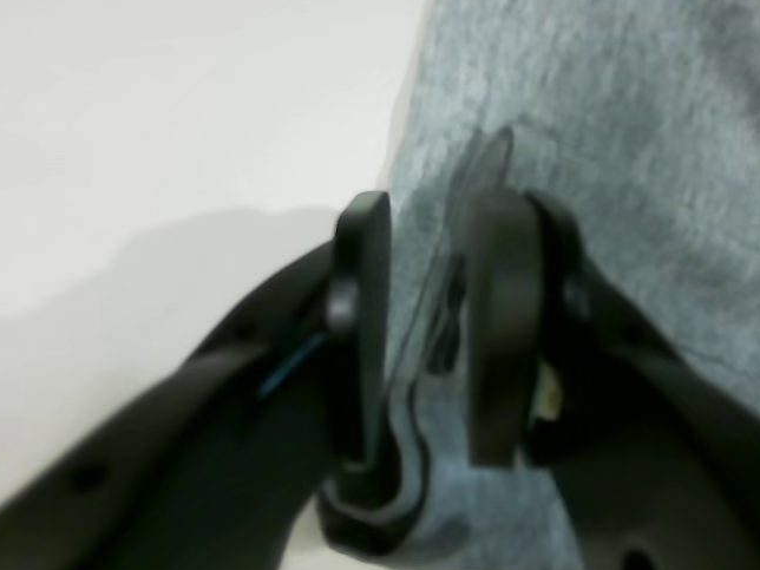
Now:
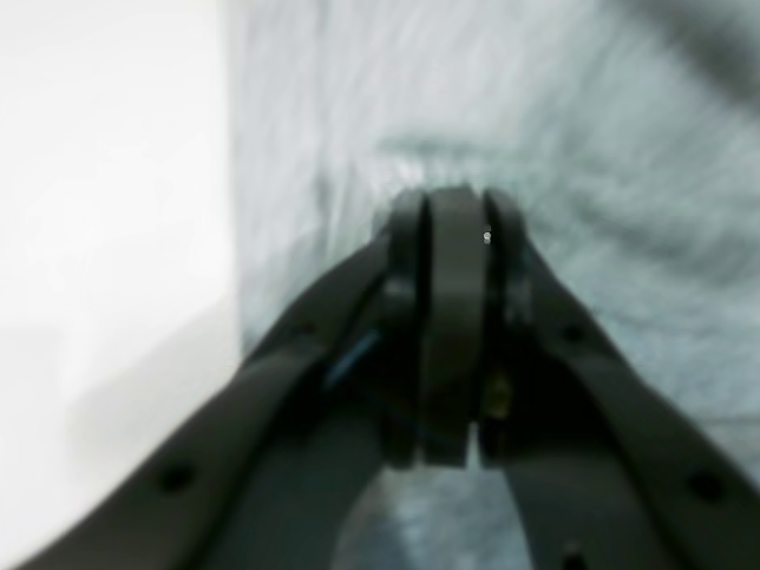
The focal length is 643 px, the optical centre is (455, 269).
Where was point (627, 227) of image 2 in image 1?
[688, 252]
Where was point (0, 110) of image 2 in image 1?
out of view
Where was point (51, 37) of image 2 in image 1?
out of view
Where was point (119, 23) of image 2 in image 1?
out of view
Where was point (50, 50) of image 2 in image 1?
out of view
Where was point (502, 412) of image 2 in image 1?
on the gripper
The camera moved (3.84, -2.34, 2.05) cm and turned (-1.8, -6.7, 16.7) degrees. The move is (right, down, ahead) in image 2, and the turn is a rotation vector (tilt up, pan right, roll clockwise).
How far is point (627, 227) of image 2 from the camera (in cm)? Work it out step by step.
In image 1: (688, 252)
Lens distortion: small
Corrected for the turn = (688, 252) rotated by (1.8, 6.7, -16.7) degrees = (758, 150)
Shift in x = 758 - 627 = 131 px
Pixels from centre = 758 - 455 = 303 px
Depth = (focal length * move right - pixels from centre * move ahead) / shift = (643 * 3.84 - 303 * 2.05) / 131 = (2469.12 - 621.15) / 131 = 1847.97 / 131 = 14.1 cm
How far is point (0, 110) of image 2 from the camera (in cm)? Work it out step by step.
In image 1: out of view, so can't triangulate
Depth by eye ≈ 12.5 cm
